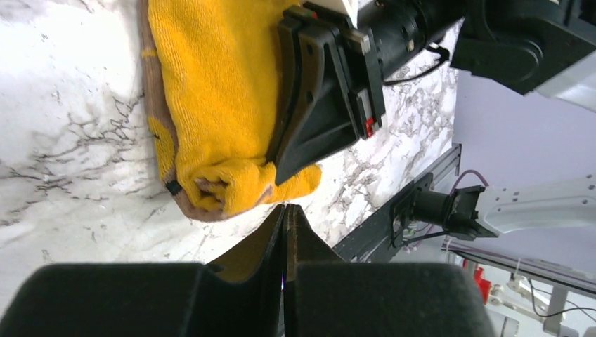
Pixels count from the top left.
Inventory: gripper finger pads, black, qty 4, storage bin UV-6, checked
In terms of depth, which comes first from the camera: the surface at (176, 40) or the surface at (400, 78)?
the surface at (176, 40)
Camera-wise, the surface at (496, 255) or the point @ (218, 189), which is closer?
the point @ (218, 189)
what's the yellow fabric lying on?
It's lying on a white surface with grey marble-like veining.
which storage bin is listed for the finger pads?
UV-6
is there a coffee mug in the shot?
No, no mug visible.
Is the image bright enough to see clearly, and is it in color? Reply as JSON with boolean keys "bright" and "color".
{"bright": true, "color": true}
